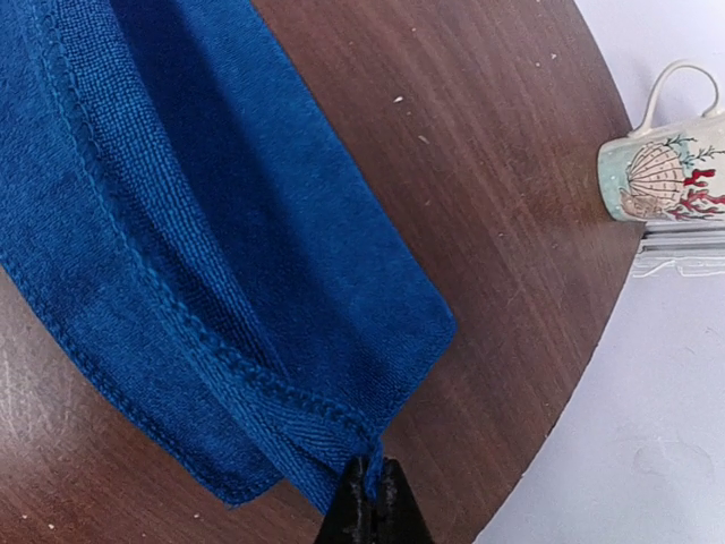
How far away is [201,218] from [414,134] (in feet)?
0.359

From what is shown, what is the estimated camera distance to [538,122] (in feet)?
0.781

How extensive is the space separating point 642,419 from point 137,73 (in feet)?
1.346

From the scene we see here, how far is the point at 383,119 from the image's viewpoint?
0.170 m

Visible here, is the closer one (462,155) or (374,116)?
(374,116)

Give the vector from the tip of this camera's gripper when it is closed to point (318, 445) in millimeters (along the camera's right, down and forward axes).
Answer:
(-17, -1, 16)

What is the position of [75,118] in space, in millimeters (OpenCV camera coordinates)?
(-99, -51, 96)

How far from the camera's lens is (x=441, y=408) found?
0.189 metres

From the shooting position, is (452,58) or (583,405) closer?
(452,58)

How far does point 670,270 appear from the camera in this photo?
1.205ft

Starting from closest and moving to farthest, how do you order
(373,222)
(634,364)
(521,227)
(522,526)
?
(373,222), (521,227), (522,526), (634,364)

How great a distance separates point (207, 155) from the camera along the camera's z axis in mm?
127

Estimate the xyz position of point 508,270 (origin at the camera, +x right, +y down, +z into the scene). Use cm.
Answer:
(8.2, 0.0, 21.6)

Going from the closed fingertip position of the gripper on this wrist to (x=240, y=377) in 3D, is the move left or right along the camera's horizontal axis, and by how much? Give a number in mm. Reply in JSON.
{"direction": "left", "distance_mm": 42}

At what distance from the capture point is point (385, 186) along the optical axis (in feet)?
0.558

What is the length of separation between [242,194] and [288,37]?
75mm

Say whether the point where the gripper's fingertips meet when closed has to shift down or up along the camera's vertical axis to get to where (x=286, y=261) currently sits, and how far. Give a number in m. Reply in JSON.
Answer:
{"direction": "up", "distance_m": 0.058}

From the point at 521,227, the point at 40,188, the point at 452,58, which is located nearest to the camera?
the point at 40,188

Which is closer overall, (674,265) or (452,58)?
(452,58)

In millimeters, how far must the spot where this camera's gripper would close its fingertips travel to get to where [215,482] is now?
75

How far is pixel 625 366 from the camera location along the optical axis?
31.5cm

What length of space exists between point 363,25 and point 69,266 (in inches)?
6.55

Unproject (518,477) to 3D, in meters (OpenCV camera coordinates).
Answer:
(0.106, 0.146, 0.230)

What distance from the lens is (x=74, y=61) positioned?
0.093m

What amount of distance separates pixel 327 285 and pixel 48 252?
108 millimetres

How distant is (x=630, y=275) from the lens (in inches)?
15.58
